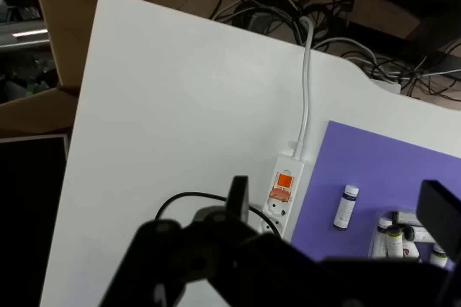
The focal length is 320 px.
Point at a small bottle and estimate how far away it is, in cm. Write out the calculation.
Location: (345, 208)
Endpoints: (338, 229), (353, 185)
Size in the image = sqrt((353 - 338)^2 + (229 - 185)^2) = 46 px
True size: about 8.0 cm
Distance from the camera = focal length * true size / size in the image = 320 * 8.0 / 46 = 55.7 cm
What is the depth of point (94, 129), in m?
0.617
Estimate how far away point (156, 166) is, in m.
0.608
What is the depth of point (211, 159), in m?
0.589
